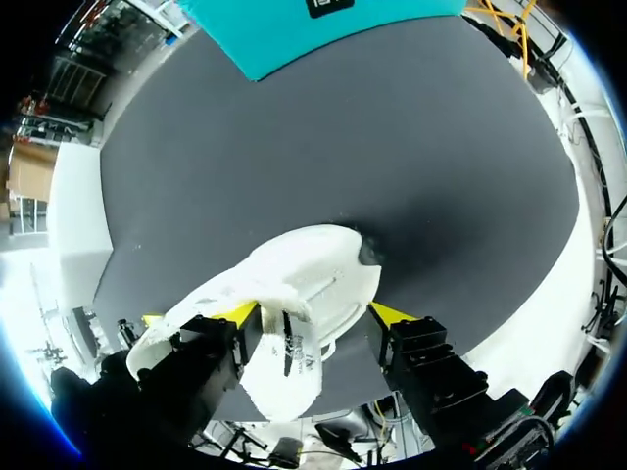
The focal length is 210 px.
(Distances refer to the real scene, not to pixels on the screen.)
Between point x=442, y=74 and point x=266, y=103, the distance is 212 millimeters.
The camera is separated from point x=282, y=222 by 199 millimeters.
Point x=266, y=103 has a depth from the camera of 198 millimeters.
As the crow flies, point x=360, y=134 to point x=287, y=83 is 107 millimeters.
The segment joining point x=282, y=222 and point x=306, y=195 has a length of 35 millimeters.
The distance from the camera to point x=306, y=195 comes out to 193 millimeters.
